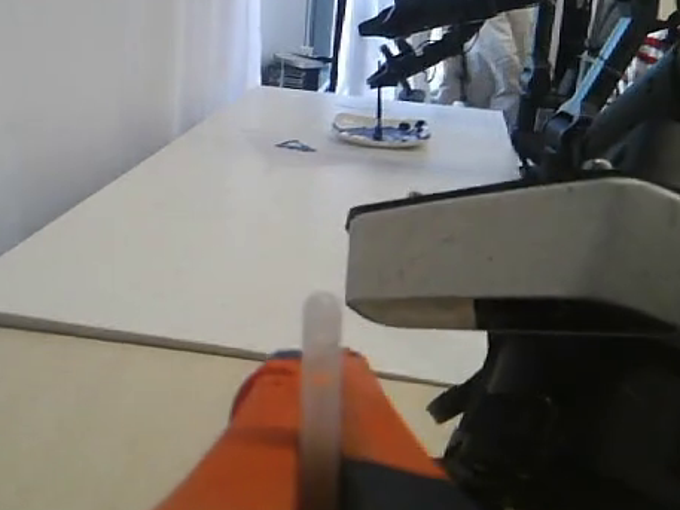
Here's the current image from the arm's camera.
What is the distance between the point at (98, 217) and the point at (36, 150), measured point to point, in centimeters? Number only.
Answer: 14.6
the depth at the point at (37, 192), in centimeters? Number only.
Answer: 117.7
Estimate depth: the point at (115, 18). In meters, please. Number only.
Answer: 1.339
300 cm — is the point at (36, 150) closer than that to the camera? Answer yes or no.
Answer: Yes
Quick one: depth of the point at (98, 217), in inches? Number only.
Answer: 46.0
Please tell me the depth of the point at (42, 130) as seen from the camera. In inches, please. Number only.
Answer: 45.8
